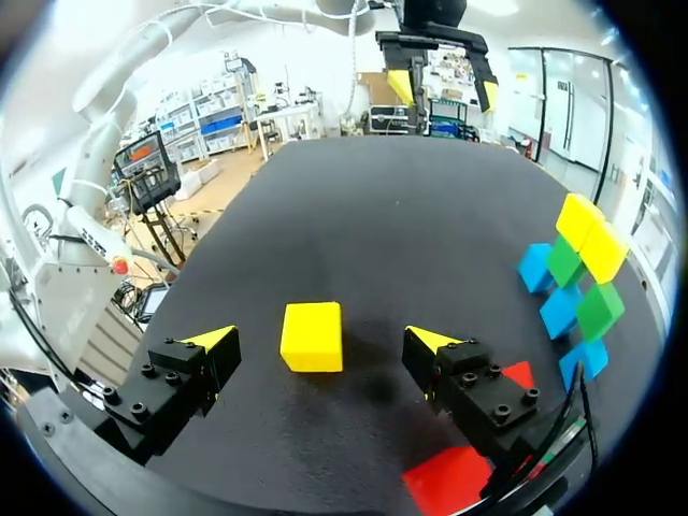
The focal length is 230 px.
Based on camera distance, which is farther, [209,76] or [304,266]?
[209,76]

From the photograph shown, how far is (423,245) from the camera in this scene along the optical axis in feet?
0.636

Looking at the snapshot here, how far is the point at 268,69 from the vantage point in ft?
9.723

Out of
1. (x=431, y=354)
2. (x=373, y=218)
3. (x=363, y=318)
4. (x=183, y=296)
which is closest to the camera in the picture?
(x=431, y=354)

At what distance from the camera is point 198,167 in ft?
8.742

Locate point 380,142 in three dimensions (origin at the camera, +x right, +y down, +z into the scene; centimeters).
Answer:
(11.5, -24.1, 46.2)

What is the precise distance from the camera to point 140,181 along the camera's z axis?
902 mm

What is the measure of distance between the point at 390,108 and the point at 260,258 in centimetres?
367.4

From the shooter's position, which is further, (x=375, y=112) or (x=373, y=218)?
(x=375, y=112)

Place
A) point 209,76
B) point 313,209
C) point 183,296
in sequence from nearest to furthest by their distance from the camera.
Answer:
point 183,296
point 313,209
point 209,76

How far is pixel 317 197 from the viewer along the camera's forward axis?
282 mm

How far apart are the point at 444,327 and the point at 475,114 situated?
5084 millimetres

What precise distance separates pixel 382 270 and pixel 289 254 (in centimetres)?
8.3

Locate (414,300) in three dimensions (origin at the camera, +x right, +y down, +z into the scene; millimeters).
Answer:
(61, 36, 151)

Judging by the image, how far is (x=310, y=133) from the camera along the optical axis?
227.9 cm

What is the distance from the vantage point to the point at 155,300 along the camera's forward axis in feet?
2.296

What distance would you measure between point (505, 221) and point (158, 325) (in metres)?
0.377

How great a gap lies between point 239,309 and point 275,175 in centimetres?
26.0

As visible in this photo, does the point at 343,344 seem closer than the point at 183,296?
Yes

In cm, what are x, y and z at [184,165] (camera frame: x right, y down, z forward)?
(-310.8, -182.8, 393.6)

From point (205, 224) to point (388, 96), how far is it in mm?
3268

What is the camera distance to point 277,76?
3.055 meters

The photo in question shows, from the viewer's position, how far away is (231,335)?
0.095 m
